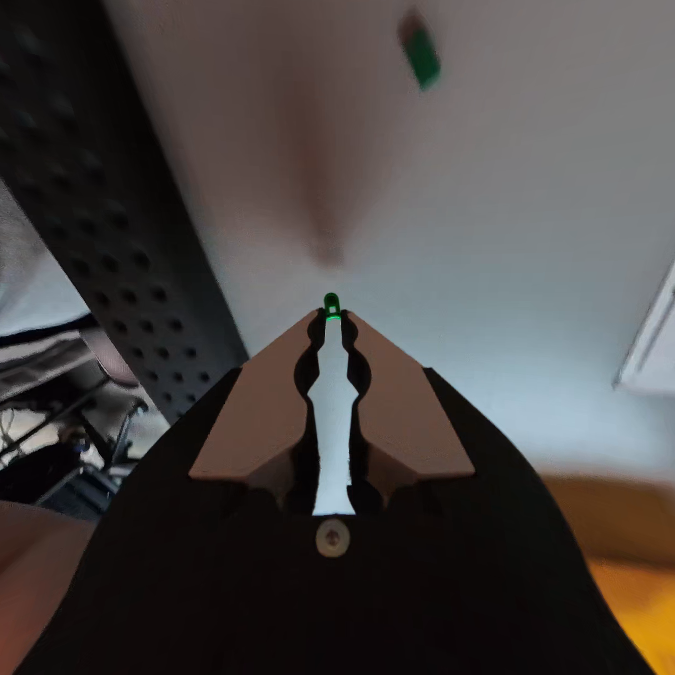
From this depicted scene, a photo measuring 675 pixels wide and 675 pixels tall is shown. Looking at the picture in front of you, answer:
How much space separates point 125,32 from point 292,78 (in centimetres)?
7.9

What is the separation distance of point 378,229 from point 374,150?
0.109ft

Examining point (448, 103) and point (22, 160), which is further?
point (22, 160)

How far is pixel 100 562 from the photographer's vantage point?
51mm

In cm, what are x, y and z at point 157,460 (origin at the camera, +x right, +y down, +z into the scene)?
(-4.2, 2.9, 6.7)

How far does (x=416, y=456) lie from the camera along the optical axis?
0.222ft

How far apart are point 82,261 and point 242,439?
18.1 cm

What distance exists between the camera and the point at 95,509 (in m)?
1.378

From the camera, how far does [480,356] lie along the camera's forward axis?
0.167 meters

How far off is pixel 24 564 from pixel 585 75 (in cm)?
37.5

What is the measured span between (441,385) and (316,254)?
0.102m

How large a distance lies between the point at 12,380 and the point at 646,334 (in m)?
0.811

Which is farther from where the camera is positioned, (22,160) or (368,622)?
(22,160)

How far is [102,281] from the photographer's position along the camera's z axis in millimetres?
178

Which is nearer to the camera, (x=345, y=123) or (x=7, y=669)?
(x=345, y=123)

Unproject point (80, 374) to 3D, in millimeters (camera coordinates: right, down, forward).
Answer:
(-1380, 198, 1542)

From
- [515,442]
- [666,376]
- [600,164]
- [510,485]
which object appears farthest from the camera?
[515,442]

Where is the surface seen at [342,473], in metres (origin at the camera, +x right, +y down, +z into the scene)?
(0.004, 0.124, 0.264)

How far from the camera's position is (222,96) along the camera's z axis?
5.11 inches

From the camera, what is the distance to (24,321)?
27.6 cm

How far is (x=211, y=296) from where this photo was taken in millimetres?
180

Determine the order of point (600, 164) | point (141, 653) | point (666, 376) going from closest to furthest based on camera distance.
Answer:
point (141, 653) < point (600, 164) < point (666, 376)

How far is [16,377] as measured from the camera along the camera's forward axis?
512 mm
